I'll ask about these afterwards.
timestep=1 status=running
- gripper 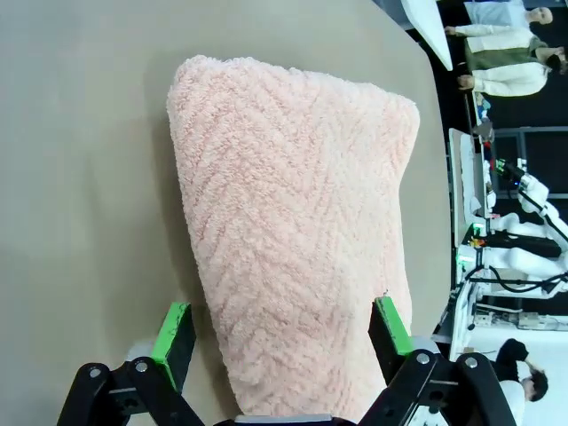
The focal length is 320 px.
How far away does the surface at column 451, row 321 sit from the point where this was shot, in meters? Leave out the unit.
1.718

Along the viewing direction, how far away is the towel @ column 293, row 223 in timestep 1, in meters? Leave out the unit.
0.138

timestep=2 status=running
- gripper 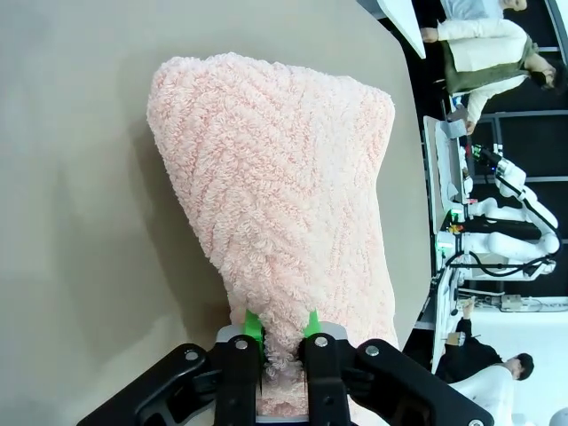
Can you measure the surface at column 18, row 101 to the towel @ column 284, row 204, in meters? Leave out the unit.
0.117

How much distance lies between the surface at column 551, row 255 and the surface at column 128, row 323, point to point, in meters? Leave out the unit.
2.057

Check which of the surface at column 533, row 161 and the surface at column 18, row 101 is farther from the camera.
surface at column 533, row 161

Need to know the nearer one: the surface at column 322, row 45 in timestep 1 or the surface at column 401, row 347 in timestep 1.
surface at column 401, row 347 in timestep 1

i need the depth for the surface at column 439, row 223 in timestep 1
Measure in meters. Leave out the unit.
0.593

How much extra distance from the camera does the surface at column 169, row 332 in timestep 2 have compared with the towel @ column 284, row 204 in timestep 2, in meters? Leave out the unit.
0.022

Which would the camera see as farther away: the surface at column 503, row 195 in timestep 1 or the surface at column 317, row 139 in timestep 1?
surface at column 503, row 195 in timestep 1

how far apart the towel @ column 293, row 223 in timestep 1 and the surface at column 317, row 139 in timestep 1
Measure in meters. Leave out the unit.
0.038

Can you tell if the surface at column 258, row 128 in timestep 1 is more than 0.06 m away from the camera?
yes

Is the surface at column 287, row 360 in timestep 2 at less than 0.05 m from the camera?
no

